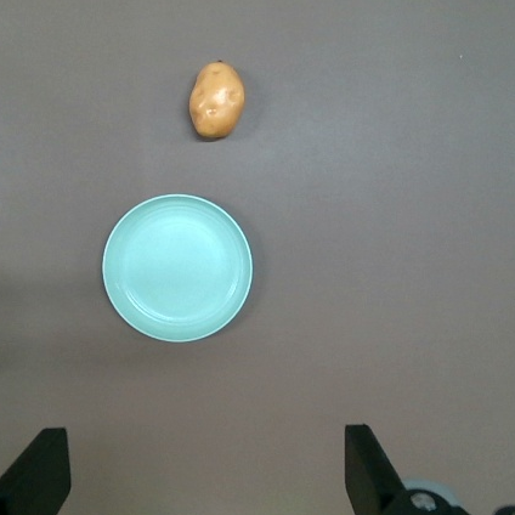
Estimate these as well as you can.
1. What's the distance to the green plate from the camera position?
A: 74 inches B: 128 inches C: 25 inches D: 43 inches
C: 25 inches
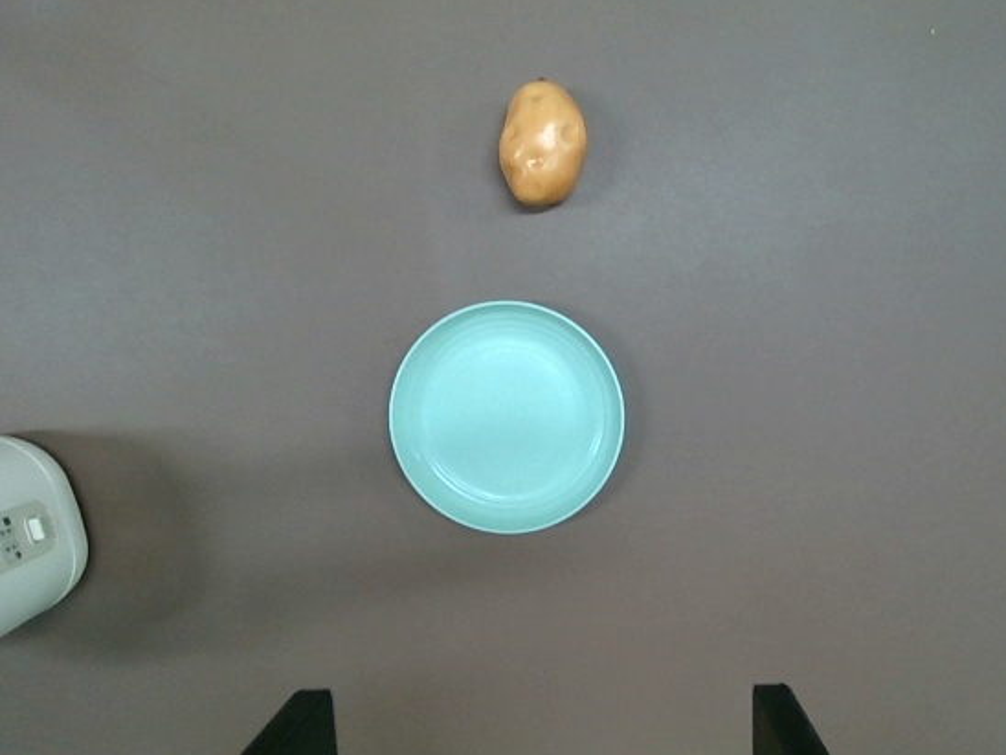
2. What's the distance to the pale green plate from the camera position?
A: 24 inches B: 49 inches
A: 24 inches
